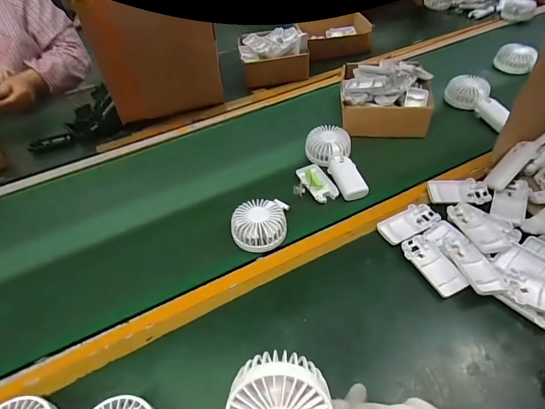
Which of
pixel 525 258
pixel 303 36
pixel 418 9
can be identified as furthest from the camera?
pixel 418 9

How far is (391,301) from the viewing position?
0.458 metres

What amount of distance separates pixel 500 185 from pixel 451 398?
0.349 meters

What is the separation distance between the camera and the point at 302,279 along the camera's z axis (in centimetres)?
48.0

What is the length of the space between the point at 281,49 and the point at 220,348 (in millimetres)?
744

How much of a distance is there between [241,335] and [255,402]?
165 mm

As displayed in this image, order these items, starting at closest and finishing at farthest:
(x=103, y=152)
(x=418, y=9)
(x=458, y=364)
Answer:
(x=458, y=364) < (x=103, y=152) < (x=418, y=9)

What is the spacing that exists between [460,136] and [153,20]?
68.8 centimetres

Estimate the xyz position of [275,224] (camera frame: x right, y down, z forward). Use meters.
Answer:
(0.005, 0.031, 0.519)

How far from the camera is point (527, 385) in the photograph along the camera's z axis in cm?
37.3

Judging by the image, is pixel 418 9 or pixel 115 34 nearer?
pixel 115 34

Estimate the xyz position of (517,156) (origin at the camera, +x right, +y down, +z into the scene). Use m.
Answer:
(0.396, -0.078, 0.541)

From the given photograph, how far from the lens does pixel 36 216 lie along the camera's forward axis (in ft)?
2.272

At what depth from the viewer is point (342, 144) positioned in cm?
64.2

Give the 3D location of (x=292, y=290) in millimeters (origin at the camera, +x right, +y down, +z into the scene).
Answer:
(28, 121, 470)

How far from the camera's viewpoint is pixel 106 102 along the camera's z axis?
32.76 inches

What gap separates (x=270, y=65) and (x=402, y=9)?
69.7 cm

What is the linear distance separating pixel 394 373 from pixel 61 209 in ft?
2.254

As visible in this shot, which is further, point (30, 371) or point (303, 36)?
point (303, 36)

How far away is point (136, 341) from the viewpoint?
0.438 m

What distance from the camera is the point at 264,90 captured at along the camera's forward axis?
0.906m

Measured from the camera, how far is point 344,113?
0.699 metres

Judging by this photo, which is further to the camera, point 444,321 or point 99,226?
point 99,226
